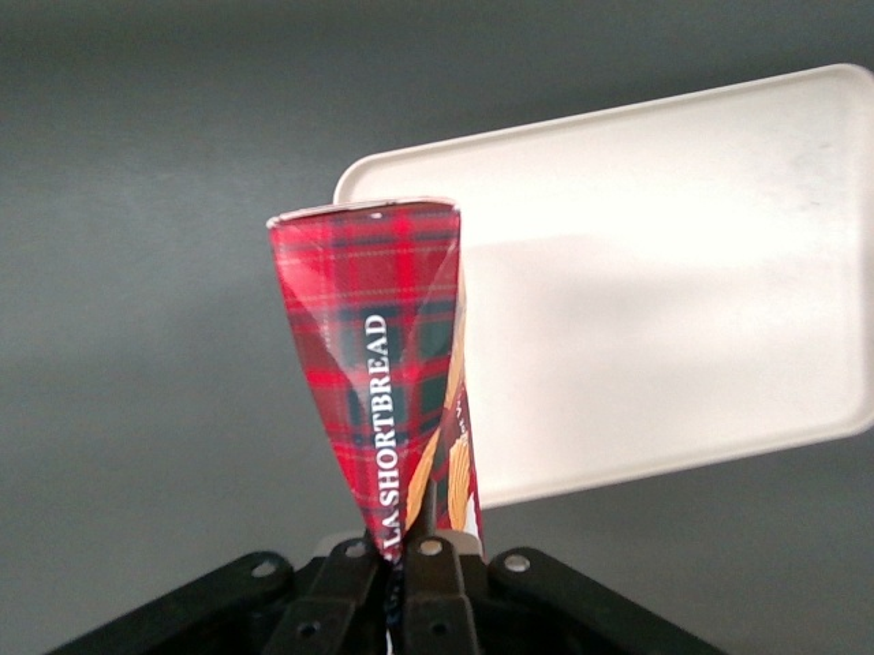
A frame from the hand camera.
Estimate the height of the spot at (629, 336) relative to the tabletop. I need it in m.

0.000 m

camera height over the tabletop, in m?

0.371 m

